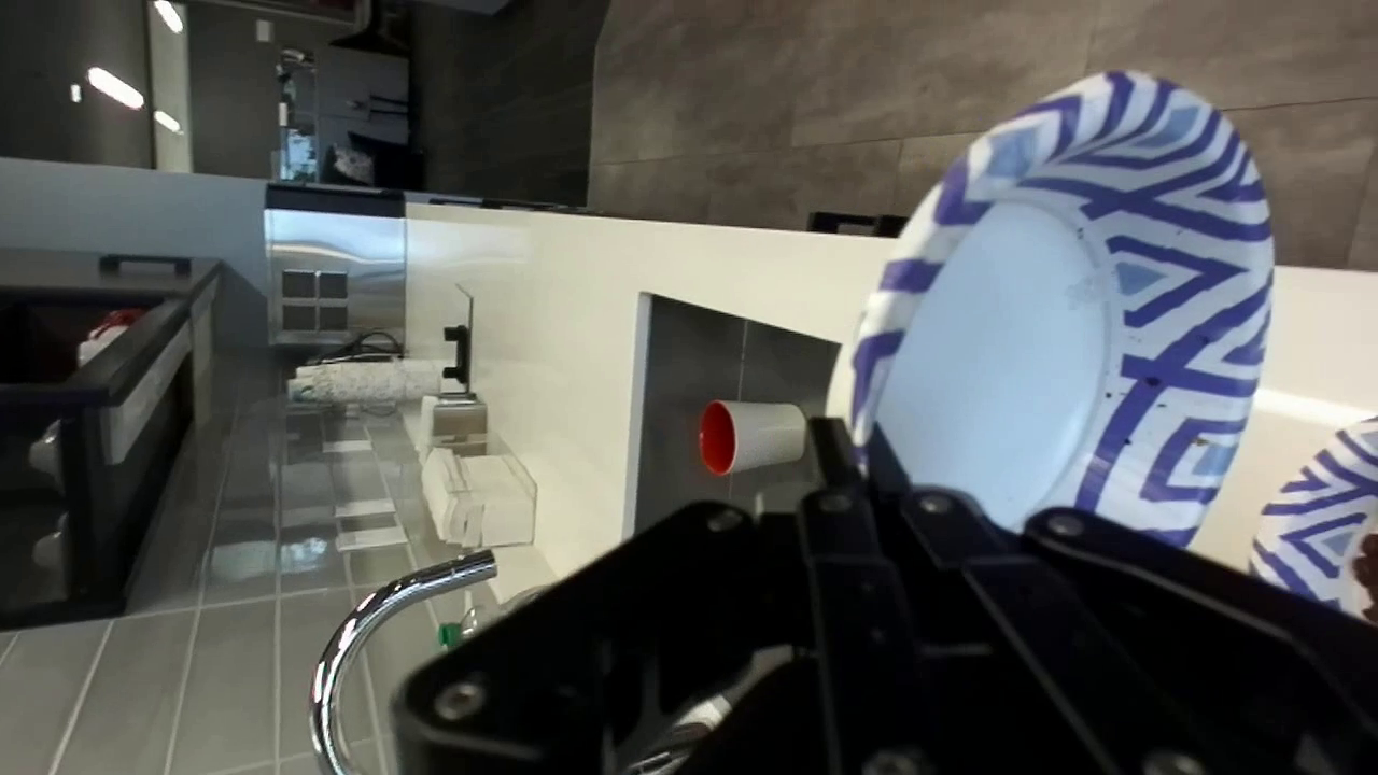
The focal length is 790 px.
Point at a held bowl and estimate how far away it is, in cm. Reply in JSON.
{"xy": [1002, 355], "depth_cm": 20.1}
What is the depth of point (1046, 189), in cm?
17.6
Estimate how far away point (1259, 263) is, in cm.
18.1
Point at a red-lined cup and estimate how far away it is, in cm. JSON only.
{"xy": [759, 436], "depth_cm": 94.6}
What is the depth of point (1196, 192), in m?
0.171
